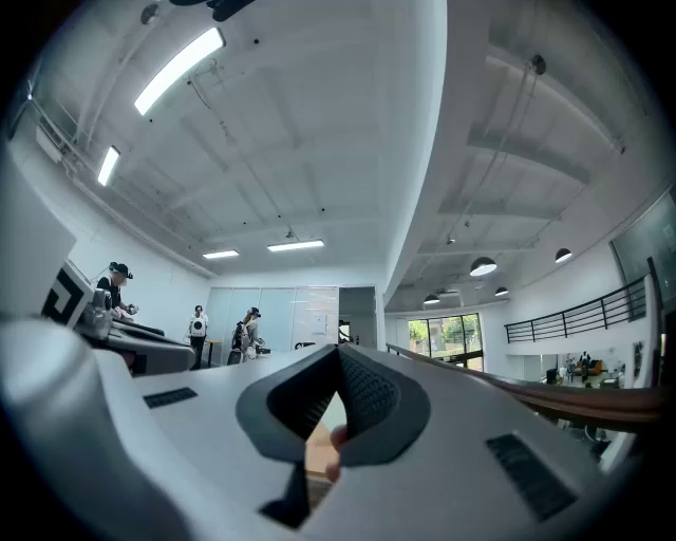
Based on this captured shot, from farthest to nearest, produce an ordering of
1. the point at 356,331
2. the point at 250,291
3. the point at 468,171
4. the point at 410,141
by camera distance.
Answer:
the point at 356,331, the point at 250,291, the point at 468,171, the point at 410,141

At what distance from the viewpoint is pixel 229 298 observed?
4012 millimetres

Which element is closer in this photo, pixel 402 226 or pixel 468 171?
pixel 402 226

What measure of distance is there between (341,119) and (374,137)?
0.518 m

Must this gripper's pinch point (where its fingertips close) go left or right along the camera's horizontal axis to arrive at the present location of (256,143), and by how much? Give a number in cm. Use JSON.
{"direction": "left", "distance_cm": 119.6}

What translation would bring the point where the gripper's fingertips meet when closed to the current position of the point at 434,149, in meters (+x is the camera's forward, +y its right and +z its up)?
(0.599, 0.553, 0.721)

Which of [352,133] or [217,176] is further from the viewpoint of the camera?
[217,176]

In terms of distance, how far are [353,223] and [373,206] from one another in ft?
1.791

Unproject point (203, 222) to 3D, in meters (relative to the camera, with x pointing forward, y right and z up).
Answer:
(3.421, -3.624, 1.179)

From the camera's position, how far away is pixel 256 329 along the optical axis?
2442 mm

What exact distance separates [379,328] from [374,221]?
2.246 metres

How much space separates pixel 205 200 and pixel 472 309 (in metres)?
9.308

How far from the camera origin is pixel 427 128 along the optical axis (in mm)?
696

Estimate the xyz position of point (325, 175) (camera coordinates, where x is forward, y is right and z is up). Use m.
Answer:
(2.477, -0.220, 1.534)

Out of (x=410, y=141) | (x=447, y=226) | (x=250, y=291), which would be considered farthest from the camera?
(x=250, y=291)

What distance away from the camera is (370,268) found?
3.754 meters

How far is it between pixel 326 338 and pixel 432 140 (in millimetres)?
3557

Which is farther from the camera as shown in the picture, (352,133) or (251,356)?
(251,356)

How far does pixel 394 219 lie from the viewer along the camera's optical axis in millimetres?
2081

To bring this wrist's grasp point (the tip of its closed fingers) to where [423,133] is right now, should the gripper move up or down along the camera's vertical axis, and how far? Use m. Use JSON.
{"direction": "up", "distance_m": 0.898}

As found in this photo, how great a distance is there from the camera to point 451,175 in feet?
2.777

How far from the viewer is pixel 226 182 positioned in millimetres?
2451

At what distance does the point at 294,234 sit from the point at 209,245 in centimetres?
354.9

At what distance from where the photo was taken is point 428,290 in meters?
5.722

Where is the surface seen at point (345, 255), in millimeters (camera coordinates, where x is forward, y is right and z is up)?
(4004, 178, 287)

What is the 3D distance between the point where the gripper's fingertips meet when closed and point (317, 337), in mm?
3574

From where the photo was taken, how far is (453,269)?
4940mm
